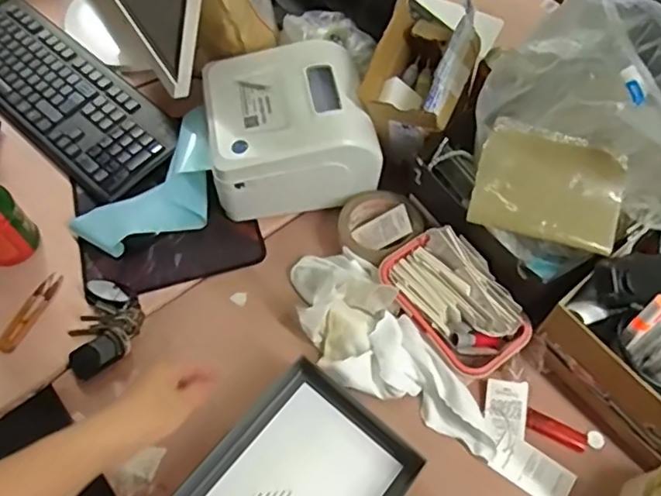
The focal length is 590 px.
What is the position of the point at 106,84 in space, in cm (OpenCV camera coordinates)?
(-31.5, -23.0, 82.8)

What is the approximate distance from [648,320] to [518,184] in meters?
0.178

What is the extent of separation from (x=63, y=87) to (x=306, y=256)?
0.442 metres

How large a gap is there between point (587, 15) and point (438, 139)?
0.646 feet

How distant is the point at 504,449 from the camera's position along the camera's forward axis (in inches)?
23.87

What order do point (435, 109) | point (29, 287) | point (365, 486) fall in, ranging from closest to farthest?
point (365, 486) < point (435, 109) < point (29, 287)

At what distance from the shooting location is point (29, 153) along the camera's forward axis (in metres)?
0.801

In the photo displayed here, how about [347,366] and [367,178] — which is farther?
[367,178]

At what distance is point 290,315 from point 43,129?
1.437 feet

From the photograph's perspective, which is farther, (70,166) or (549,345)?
(70,166)

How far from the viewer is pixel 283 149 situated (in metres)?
0.650

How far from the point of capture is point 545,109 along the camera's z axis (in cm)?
58.8

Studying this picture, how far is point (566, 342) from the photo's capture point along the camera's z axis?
2.006ft

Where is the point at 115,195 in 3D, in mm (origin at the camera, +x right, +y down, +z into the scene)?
(-272, -66, 744)

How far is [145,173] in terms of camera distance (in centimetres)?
75.9

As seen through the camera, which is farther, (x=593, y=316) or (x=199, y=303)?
(x=199, y=303)

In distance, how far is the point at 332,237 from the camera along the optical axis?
2.436ft

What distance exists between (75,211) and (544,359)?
0.589 m

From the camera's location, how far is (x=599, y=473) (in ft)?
1.968

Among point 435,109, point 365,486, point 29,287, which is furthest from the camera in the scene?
point 29,287

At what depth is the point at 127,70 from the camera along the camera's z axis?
875 millimetres

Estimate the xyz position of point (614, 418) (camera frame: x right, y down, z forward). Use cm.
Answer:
(28.8, 17.3, 59.6)

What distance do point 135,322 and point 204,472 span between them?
191mm
